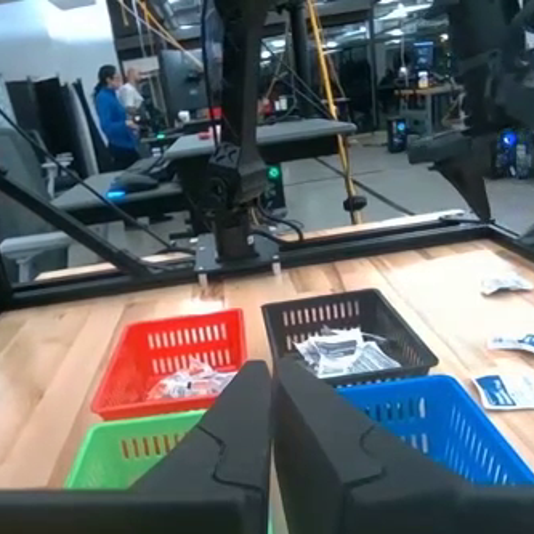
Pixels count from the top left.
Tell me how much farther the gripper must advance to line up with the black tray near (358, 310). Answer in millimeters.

352

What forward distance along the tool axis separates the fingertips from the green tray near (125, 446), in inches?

7.4

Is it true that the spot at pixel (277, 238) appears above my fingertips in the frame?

Yes.

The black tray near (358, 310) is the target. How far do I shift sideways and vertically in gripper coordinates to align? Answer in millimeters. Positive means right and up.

114, -132

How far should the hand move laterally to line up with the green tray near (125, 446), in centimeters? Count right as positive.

-7.5

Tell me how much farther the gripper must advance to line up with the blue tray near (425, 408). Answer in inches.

7.4

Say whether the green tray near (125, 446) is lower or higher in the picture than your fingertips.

Lower.

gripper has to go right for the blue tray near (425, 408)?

Yes.

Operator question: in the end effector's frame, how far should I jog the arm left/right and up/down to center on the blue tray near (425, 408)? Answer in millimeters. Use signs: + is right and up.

118, -131

